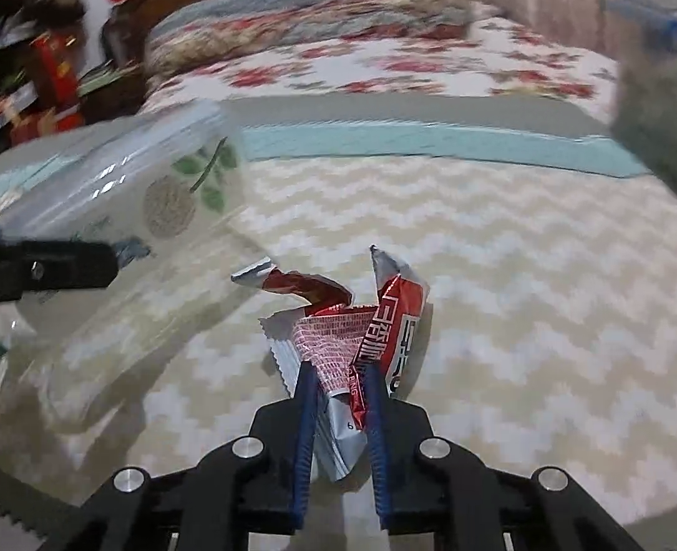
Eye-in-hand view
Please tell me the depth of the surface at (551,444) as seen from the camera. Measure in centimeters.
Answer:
12.1 centimeters
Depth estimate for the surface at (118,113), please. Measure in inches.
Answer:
62.2 inches
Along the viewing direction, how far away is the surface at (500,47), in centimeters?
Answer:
110.4 centimeters
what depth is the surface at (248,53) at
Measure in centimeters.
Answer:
120.4 centimeters
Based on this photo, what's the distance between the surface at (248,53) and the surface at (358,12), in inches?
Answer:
19.1 inches
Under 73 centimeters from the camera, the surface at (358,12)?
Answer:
no
